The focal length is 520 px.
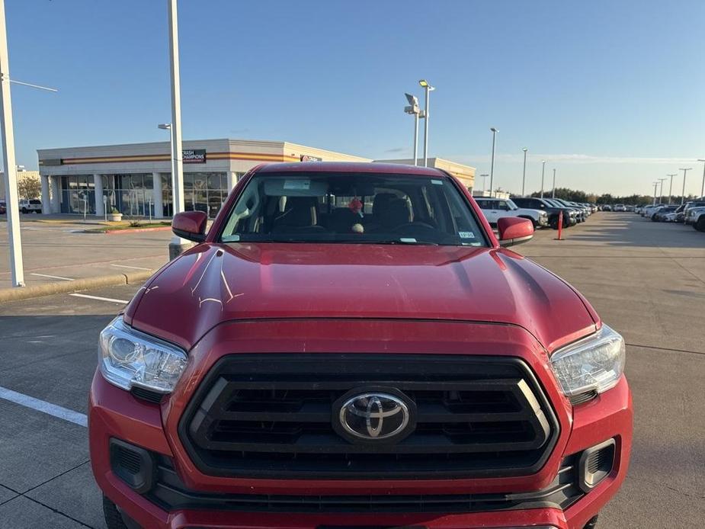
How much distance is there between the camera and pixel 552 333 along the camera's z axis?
188cm

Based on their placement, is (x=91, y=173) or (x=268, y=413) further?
(x=91, y=173)

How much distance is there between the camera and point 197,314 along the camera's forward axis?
1.86m

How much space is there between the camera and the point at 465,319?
69.6 inches

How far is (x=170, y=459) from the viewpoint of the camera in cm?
174

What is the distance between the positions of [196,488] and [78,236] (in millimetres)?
23110

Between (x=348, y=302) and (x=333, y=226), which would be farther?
(x=333, y=226)

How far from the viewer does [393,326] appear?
5.64 ft

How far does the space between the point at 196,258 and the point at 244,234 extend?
64cm

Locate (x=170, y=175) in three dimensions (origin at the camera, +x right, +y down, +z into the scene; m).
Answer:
(-14.34, -6.99, 40.88)

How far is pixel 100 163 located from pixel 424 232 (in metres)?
46.2

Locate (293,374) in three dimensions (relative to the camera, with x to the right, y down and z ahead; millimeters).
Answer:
(-186, 348, 1642)

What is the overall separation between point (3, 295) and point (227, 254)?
7.33 meters

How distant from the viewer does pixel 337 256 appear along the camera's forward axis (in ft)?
8.26

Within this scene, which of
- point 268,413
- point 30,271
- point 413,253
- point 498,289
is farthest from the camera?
point 30,271

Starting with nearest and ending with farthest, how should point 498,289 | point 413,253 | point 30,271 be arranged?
1. point 498,289
2. point 413,253
3. point 30,271

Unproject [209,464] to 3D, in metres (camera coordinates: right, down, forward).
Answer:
(-0.46, 0.64, 1.67)

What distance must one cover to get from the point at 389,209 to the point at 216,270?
151cm

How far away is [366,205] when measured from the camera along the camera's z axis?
3.48 meters

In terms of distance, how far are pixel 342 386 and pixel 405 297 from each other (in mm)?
432

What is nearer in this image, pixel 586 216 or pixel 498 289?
pixel 498 289

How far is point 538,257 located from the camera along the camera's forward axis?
15.4 meters

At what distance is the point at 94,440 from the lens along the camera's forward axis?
1.91 metres
